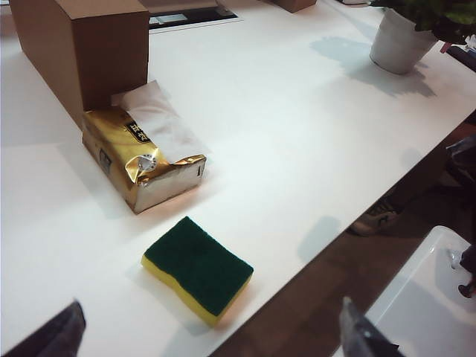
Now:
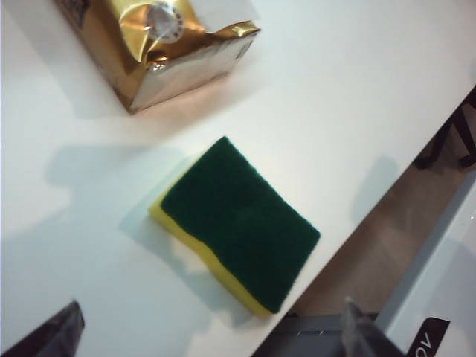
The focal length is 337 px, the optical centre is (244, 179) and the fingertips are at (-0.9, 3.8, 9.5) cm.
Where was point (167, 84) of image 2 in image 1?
[153, 193]
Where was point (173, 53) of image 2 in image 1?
[152, 176]
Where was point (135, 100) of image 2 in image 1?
[136, 205]
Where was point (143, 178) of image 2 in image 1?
[141, 247]
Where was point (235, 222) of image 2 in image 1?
[193, 263]
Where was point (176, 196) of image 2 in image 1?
[154, 249]
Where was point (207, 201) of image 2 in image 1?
[173, 251]
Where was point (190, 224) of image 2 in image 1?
[162, 263]
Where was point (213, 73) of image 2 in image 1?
[185, 185]
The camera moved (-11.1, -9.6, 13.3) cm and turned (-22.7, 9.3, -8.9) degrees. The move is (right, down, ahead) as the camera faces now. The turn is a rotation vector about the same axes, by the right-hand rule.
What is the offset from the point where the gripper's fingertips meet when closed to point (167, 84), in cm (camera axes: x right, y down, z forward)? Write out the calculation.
In image 1: (153, 193)
Lens distortion: small
With the camera's turn undone = (153, 193) rotated by (22.7, -9.3, 8.9) degrees = (91, 29)
Disparity in x = 91 − 167 = -76 px
Pixels from centre = 91 − 244 = -153 px
Depth = (focal length × move right − pixels from centre × move ahead) ÷ disparity = (337 × (-11.1) − (-153) × 13.3) ÷ (-76) = (-3740.7 − (-2034.9)) ÷ (-76) = -1705.8 ÷ (-76) = 22.4 cm
Right of the camera = (x − centre x) × depth ÷ focal length = (167 − 244) × 22.4 ÷ 337 = -5.1 cm
Down from the camera = (y − centre y) × depth ÷ focal length = (84 − 179) × 22.4 ÷ 337 = -6.3 cm
Offset = (right, down, depth) − fingertips = (-5.1, -6.3, 22.4) − (-0.9, 3.8, 9.5) = (-4.2, -10.1, 12.9) cm
Would the fingertips close on that exact spot? no
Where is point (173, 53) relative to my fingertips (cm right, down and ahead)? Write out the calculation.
In image 1: (152, 176)
Lens distortion: small
With the camera's turn undone = (152, 176) rotated by (22.7, -9.3, 8.9) degrees = (90, 7)
Disparity in x = 90 − 173 = -83 px
Pixels from centre = 90 − 244 = -154 px
Depth = (focal length × move right − pixels from centre × move ahead) ÷ disparity = (337 × (-11.1) − (-154) × 13.3) ÷ (-83) = (-3740.7 − (-2048.2)) ÷ (-83) = -1692.5 ÷ (-83) = 20.4 cm
Right of the camera = (x − centre x) × depth ÷ focal length = (173 − 244) × 20.4 ÷ 337 = -4.3 cm
Down from the camera = (y − centre y) × depth ÷ focal length = (53 − 179) × 20.4 ÷ 337 = -7.6 cm
Offset = (right, down, depth) − fingertips = (-4.3, -7.6, 20.4) − (-0.9, 3.8, 9.5) = (-3.4, -11.4, 10.9) cm
Would the fingertips close on that exact spot? no
